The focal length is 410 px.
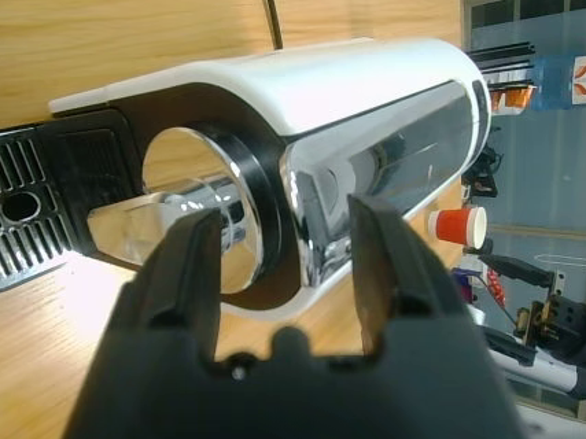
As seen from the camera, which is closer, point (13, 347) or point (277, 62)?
point (277, 62)

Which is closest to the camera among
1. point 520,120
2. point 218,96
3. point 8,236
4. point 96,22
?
point 218,96

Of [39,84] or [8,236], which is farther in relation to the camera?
[39,84]

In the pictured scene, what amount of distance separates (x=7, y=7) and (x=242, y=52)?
0.20 m

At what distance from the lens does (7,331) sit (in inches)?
9.71

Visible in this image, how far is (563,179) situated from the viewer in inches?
99.54

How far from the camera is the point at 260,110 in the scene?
0.12 meters

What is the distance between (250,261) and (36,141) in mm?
169

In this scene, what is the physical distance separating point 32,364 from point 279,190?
0.24 m

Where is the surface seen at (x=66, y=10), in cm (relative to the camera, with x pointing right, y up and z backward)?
(-14.7, 13.6, -26.1)

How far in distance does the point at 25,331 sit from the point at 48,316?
0.053 feet

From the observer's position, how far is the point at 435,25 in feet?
2.49

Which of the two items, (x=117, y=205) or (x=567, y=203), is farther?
(x=567, y=203)

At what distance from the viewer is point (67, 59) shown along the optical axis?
264mm

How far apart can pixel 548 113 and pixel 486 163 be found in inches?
16.55

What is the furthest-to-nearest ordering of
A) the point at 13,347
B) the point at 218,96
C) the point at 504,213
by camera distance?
the point at 504,213, the point at 13,347, the point at 218,96

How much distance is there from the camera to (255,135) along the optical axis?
0.13 m

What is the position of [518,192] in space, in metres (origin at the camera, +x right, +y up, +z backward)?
(1.443, 0.170, -2.695)

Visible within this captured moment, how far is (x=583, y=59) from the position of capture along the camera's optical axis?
199.8 cm

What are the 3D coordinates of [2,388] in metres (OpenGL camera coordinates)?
(-0.185, -0.108, -0.246)

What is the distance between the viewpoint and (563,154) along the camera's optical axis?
248.6cm

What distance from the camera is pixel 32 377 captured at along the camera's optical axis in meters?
0.26

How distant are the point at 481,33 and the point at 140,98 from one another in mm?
2821
